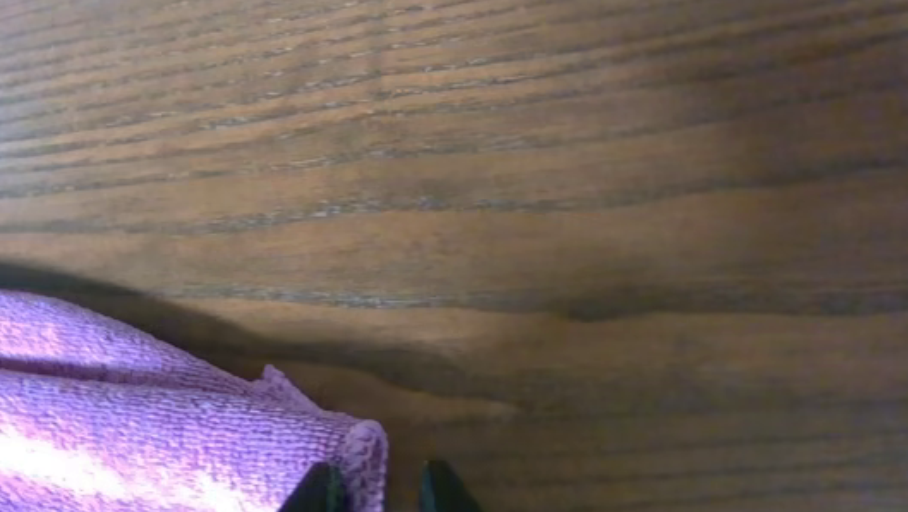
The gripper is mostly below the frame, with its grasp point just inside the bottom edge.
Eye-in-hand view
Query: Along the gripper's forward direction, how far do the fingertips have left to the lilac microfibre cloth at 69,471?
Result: 3.2 cm
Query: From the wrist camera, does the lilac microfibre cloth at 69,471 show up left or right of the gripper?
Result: left
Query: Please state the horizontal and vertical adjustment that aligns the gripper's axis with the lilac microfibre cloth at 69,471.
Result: left by 7.4 cm, down by 2.2 cm
